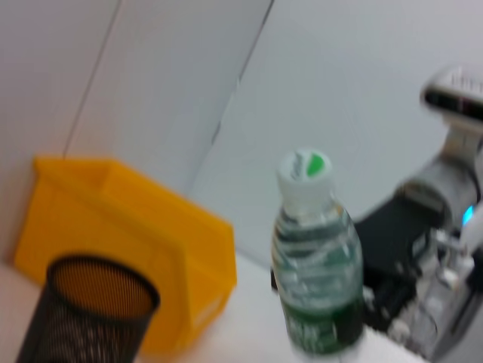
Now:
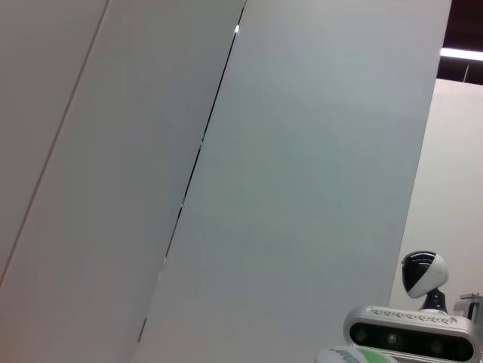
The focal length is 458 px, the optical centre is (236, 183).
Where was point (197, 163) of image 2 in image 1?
out of view
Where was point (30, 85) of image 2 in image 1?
out of view
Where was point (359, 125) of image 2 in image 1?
out of view
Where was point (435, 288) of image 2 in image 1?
out of view
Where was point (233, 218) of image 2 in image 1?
[321, 37]
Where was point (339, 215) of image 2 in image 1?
[438, 46]
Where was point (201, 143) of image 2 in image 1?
out of view
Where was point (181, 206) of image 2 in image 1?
[268, 17]
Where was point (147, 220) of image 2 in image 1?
[234, 24]
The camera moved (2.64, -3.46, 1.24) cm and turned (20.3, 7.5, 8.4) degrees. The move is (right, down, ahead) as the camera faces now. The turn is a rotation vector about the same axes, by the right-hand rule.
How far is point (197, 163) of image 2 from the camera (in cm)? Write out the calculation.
In image 1: out of view, so can't triangulate
Estimated depth ~ 89.1 cm
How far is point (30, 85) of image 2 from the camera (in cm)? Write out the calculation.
In image 1: out of view, so can't triangulate
Estimated depth ~ 43.1 cm
